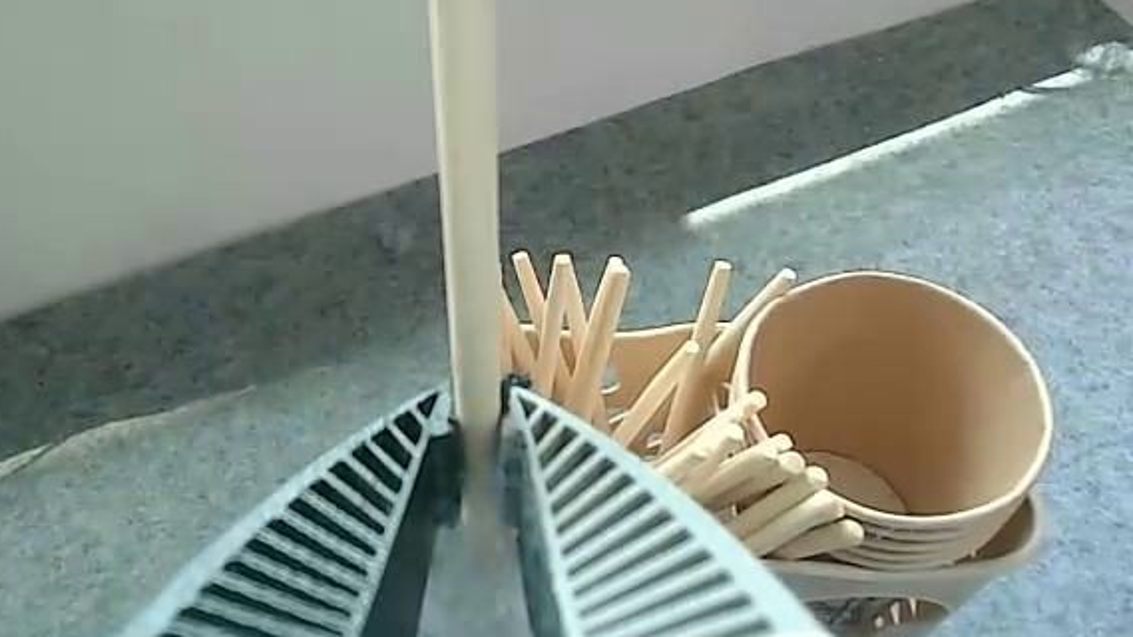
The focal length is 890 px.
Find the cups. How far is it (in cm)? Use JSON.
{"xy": [905, 389], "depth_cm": 25.9}
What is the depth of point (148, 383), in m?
0.45
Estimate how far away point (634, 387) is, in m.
0.28
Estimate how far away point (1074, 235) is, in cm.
49.6
